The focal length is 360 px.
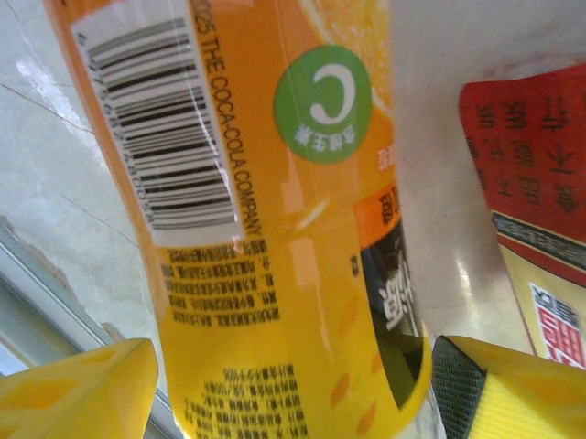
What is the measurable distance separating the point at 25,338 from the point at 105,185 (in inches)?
2.42

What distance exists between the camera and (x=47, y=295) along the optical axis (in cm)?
11.6

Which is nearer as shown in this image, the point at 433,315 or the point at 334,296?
the point at 334,296

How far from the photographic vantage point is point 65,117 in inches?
3.94

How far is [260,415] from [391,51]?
9.6 cm

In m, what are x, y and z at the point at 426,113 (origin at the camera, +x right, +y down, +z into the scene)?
(0.041, -0.032, 0.107)

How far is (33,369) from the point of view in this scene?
0.239 feet

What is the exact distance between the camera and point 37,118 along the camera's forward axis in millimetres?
100

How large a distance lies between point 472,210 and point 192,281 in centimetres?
9.6

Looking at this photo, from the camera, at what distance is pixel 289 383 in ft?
0.198

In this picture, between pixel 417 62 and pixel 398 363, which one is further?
pixel 417 62

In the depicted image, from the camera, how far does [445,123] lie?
0.355ft

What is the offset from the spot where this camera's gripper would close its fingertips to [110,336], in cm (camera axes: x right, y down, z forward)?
(-6.1, 0.4, 2.7)

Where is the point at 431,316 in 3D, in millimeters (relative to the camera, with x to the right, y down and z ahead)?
(51, 34, 127)

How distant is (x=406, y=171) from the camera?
112 millimetres

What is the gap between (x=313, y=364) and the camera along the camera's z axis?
0.060 metres

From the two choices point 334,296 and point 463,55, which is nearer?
point 334,296

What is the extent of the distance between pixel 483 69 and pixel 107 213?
0.120 meters

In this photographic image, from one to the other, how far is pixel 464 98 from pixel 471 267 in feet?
0.197

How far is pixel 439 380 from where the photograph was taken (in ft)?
0.291

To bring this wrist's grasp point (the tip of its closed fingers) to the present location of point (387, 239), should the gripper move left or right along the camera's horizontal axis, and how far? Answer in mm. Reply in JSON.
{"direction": "right", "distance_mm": 17}

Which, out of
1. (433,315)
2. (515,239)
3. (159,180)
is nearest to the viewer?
(159,180)

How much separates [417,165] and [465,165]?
1.5cm

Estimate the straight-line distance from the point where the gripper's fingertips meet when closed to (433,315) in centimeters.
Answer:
6.0

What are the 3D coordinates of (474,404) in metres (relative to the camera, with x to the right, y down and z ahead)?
(0.038, 0.037, 0.072)

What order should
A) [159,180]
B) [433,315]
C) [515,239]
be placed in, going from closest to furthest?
[159,180]
[515,239]
[433,315]

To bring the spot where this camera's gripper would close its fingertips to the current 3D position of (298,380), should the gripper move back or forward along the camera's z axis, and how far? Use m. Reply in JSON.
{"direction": "back", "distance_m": 0.032}
